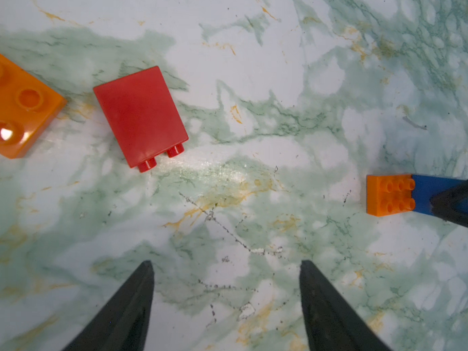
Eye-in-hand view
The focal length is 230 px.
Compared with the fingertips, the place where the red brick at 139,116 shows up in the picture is higher.
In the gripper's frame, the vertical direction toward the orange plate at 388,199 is down.
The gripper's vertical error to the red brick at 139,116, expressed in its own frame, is 1.9 inches up.
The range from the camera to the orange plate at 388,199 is 7.7 inches.
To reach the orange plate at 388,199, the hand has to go right.
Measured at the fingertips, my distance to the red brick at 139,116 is 3.0 inches.
